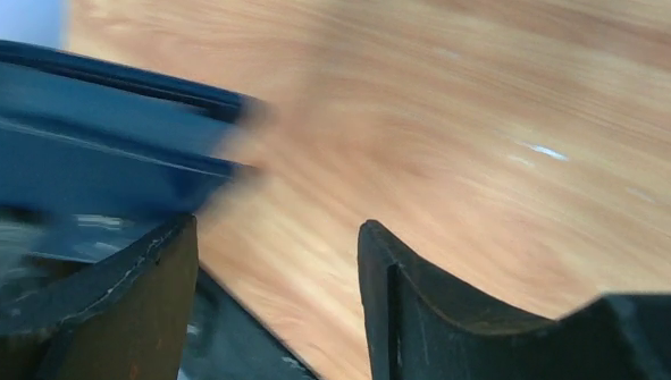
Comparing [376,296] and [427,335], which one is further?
[376,296]

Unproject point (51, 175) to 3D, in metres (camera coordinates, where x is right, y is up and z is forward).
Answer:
(-0.077, 0.004, 0.125)

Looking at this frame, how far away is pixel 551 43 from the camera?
0.219 metres

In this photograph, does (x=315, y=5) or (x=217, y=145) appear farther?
(x=315, y=5)

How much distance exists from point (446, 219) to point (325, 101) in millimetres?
103

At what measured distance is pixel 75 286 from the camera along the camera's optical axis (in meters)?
0.087

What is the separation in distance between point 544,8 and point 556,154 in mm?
65

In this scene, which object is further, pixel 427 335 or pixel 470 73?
pixel 470 73

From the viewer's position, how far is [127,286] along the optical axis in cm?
8.9

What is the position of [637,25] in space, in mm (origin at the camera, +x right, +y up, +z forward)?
(119, 66, 199)

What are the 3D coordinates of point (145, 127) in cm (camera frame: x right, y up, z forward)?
(-4.7, 1.5, 11.7)

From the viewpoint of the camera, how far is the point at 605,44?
207 millimetres

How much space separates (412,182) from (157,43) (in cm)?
26.7

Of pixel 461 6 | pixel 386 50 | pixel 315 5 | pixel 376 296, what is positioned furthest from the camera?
pixel 315 5

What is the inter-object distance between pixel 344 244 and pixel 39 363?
260mm

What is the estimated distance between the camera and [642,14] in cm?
19.7

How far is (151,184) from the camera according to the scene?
0.130 m

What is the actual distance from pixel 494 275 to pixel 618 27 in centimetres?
12.6

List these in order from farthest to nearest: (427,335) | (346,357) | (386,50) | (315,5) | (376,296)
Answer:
(346,357)
(315,5)
(386,50)
(376,296)
(427,335)

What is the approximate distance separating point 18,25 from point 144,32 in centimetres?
24.9

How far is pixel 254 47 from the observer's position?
1.094 feet

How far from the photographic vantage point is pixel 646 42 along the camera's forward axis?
0.650 feet

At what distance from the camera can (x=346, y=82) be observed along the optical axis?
290mm
